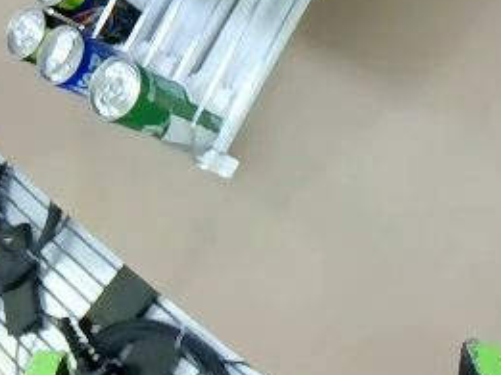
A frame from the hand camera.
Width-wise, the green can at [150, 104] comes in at 5 cm.
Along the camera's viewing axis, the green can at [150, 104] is 54 cm out.
